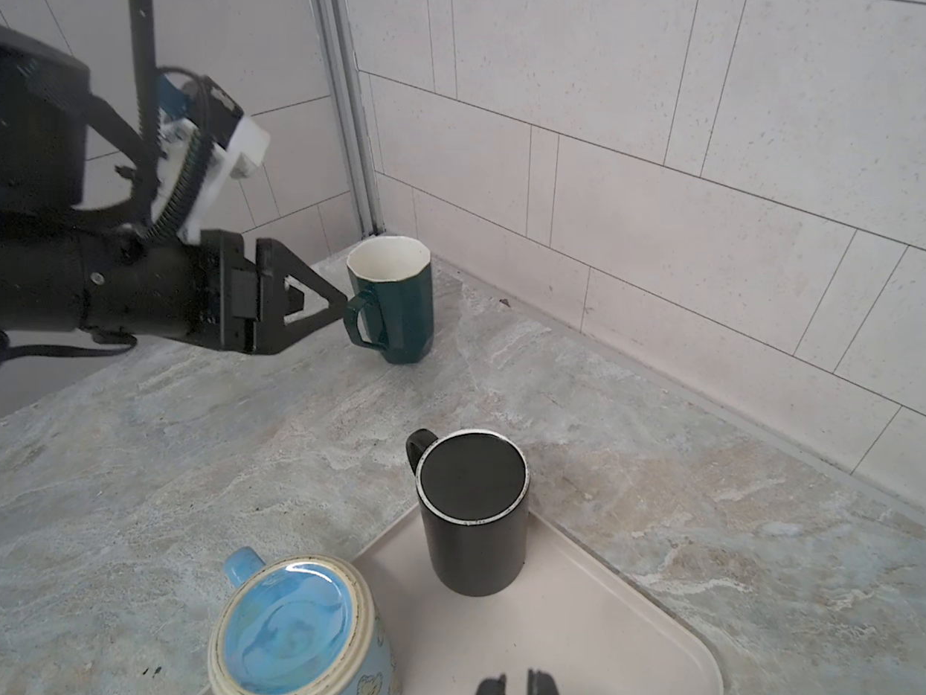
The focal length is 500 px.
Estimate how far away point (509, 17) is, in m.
0.499
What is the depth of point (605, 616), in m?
0.386
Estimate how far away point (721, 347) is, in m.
0.537
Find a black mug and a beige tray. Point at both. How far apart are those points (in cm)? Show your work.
Black mug: pixel (474, 473), depth ≈ 35.5 cm
Beige tray: pixel (567, 622), depth ≈ 38.3 cm
Offset across the image ≈ 12.9 cm
Depth offset = 38.3 − 35.5 = 2.8 cm
Total distance = √(offset across the image² + depth offset²) = √(12.9² + 2.8²) = 13.2 cm
